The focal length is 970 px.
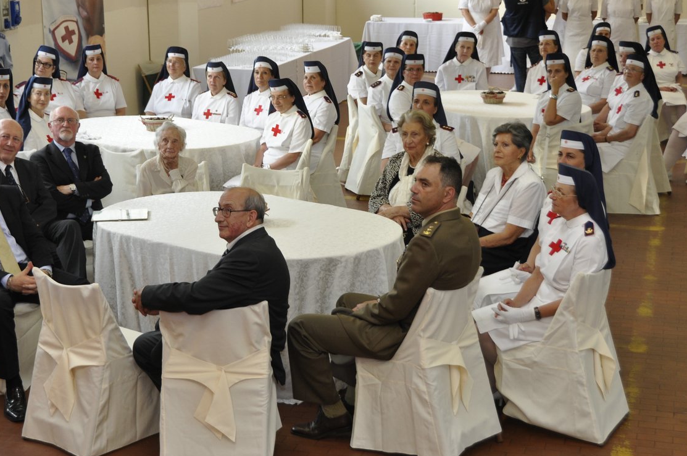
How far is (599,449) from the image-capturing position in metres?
4.09

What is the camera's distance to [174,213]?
16.4ft

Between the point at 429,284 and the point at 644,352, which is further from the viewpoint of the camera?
the point at 644,352

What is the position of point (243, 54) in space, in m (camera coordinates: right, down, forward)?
(-1.14, -1.98, 11.06)

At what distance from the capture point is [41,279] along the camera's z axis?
3781mm

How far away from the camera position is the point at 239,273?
3.60 meters

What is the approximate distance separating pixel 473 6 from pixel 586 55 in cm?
249

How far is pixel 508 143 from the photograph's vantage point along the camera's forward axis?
5.09 meters

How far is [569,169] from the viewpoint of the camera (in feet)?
13.8

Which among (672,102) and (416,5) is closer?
(672,102)

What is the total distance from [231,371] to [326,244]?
0.99 metres

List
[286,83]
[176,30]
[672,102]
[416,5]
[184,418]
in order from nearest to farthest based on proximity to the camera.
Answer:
[184,418] → [286,83] → [672,102] → [176,30] → [416,5]

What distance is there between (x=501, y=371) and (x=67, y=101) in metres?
4.67

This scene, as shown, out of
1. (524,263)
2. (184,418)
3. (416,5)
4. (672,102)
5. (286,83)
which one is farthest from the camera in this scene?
(416,5)

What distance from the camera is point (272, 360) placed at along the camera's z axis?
13.1ft

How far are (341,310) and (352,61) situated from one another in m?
9.39

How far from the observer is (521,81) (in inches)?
424

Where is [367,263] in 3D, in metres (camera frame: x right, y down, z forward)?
(0.11, 0.16, 4.37)

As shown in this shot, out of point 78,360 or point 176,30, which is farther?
point 176,30

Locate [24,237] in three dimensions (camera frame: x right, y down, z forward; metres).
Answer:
(-1.52, 0.05, 4.61)

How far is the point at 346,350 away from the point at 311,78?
368 centimetres

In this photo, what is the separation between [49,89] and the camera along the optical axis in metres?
6.66

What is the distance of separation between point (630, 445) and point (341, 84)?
905 centimetres
